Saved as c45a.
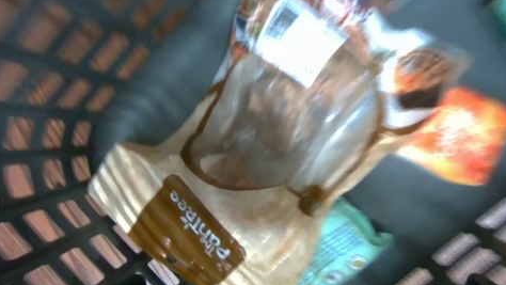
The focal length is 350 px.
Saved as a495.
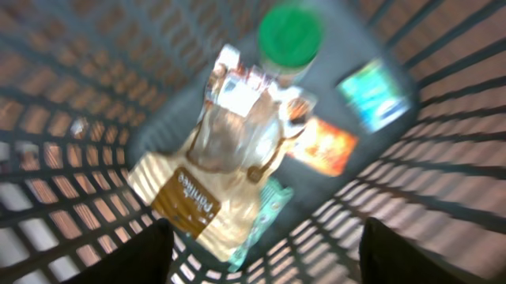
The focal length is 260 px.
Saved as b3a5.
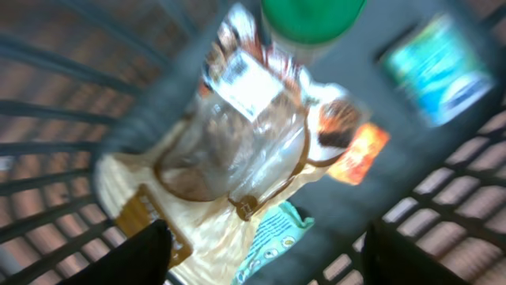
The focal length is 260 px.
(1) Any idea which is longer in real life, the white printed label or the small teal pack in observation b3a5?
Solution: the small teal pack
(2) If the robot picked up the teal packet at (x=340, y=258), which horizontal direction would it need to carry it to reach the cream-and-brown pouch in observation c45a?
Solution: left
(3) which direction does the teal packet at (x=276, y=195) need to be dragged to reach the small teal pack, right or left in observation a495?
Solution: right
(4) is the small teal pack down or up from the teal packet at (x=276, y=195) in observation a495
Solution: up
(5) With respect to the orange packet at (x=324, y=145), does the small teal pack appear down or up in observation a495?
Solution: up
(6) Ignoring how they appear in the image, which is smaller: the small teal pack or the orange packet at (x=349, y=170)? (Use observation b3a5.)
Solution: the orange packet
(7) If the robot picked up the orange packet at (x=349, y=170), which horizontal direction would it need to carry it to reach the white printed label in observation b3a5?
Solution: left
